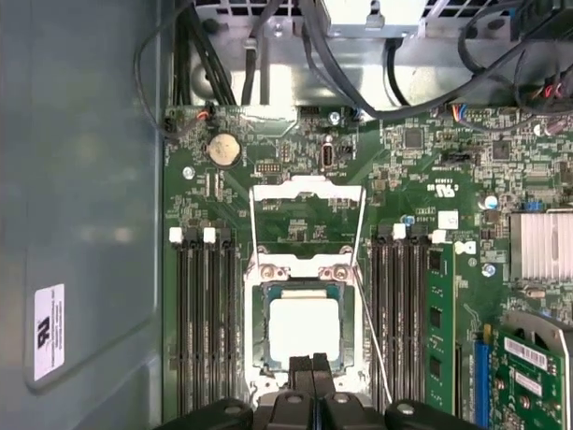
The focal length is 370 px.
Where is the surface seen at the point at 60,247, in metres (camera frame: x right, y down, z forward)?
(-0.083, 0.012, 0.135)

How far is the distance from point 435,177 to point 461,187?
1.8 centimetres

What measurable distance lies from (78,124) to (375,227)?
17.3 cm

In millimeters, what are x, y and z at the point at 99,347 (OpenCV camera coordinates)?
(-83, 59, 163)

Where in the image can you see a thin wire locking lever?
[375,343]

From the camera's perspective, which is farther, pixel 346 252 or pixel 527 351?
pixel 346 252

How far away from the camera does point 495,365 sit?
218 millimetres

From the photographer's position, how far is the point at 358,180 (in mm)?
241

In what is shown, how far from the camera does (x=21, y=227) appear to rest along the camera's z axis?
0.114 metres

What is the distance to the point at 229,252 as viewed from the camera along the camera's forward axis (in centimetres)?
23.6

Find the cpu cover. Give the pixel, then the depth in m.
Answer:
[306, 187], 0.239 m

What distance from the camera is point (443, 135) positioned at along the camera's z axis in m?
0.242

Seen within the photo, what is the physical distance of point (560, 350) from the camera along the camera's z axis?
17.2cm

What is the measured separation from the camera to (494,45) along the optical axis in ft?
0.851

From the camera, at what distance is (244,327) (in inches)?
9.30

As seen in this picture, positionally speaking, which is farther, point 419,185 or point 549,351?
point 419,185

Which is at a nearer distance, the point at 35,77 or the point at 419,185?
the point at 35,77

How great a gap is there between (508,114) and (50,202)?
26.3 centimetres

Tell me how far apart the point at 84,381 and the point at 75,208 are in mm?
71
